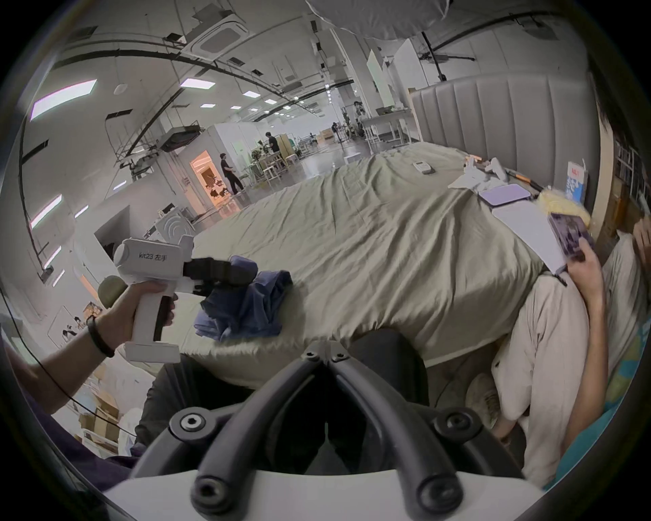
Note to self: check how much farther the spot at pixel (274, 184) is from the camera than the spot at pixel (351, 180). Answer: The spot at pixel (274, 184) sits 377.6 cm further back.
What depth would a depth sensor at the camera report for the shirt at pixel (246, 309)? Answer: I'd say 33.3 cm.
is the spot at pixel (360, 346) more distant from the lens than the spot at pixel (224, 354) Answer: No
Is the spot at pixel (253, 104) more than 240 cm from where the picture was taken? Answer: Yes
